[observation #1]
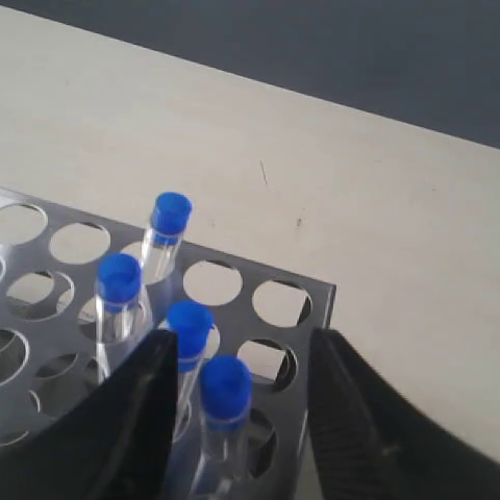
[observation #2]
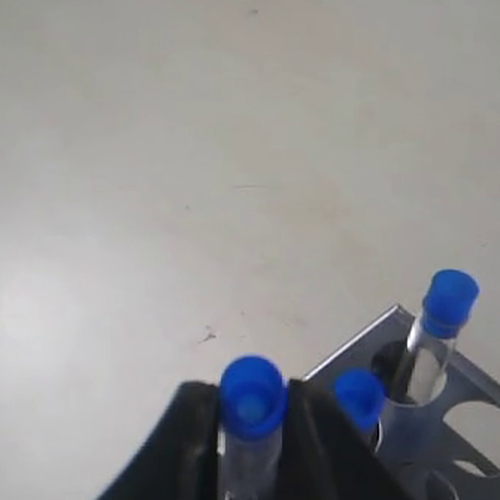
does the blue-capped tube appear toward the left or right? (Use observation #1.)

left

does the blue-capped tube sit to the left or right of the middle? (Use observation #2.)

right

